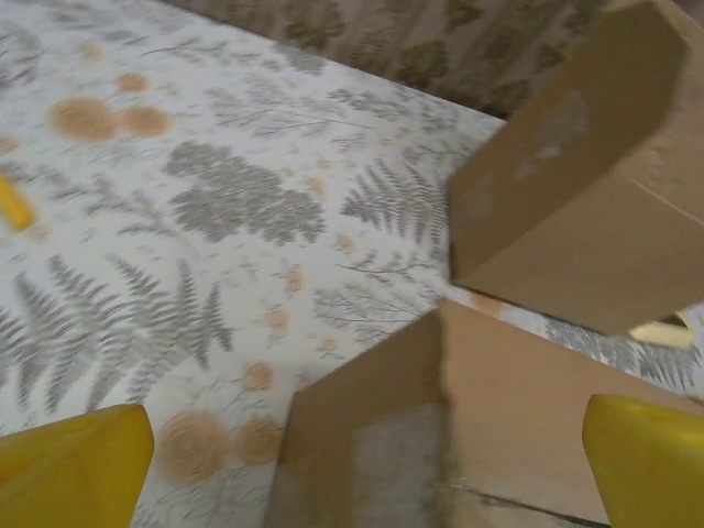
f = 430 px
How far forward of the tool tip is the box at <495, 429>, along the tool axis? 3.8 cm from the fingertips.
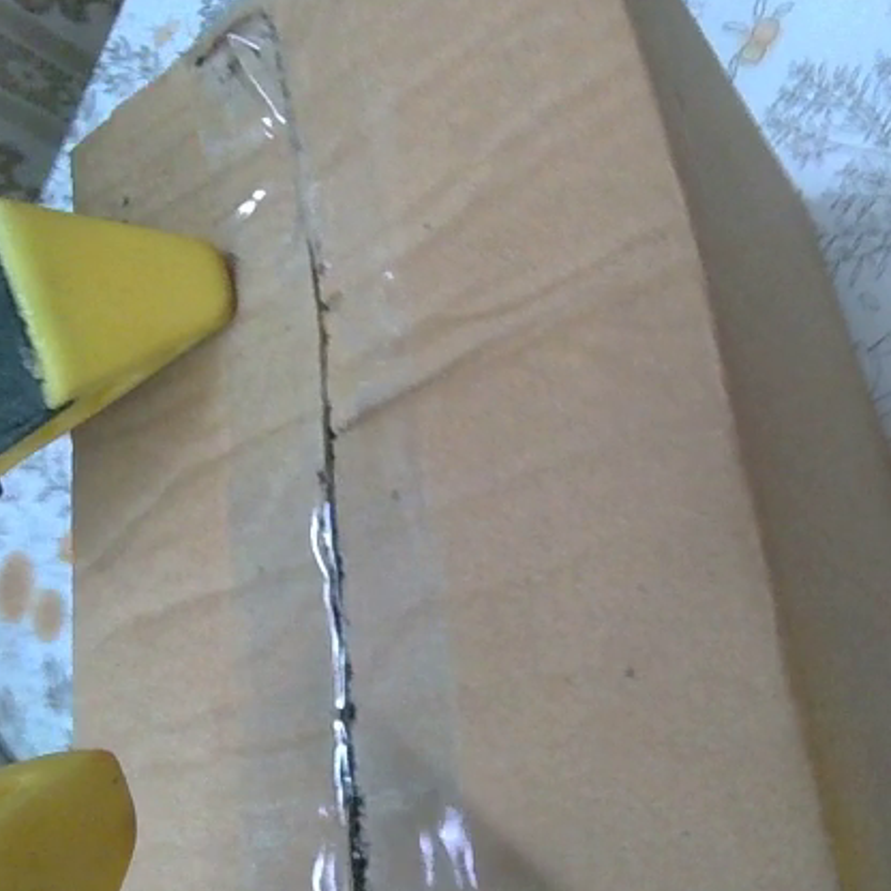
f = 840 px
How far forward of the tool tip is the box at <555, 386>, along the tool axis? 3.7 cm from the fingertips.
